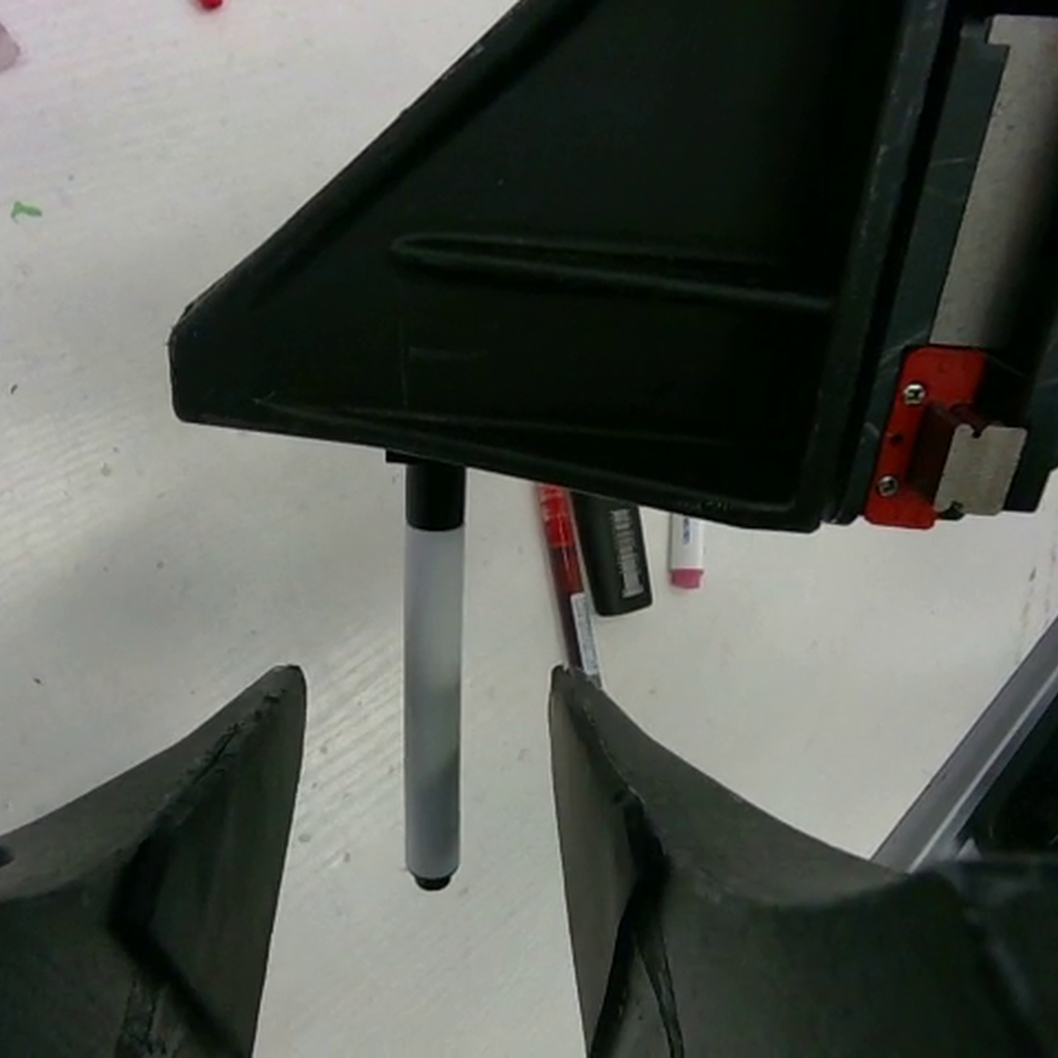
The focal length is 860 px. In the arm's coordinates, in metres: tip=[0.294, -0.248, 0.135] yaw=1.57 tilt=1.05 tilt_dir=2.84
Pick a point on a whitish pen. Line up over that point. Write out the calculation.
Whitish pen: pixel (430, 662)
Where the gripper would land: (437, 678)
Offset right in the image ≈ -0.007 m
Offset up in the image ≈ 0.003 m
Image right, in the arm's axes = (cos(yaw), sin(yaw)) = (cos(1.57), sin(1.57)) = (0.001, 1.000)
Image up, in the arm's axes = (-sin(yaw), cos(yaw)) = (-1.000, 0.001)
Move = offset right × image right + offset up × image up = -0.007 × (0.001, 1.000) + 0.003 × (-1.000, 0.001) = (-0.003, -0.007) m
Target = tip + move = (0.294, -0.248) + (-0.003, -0.007) = (0.291, -0.255) m
Distance to move = √((-0.003)² + (-0.007)²) = 0.008 m
Lined up to begin with (within 0.02 m)? 0.008 < 0.02, so yes
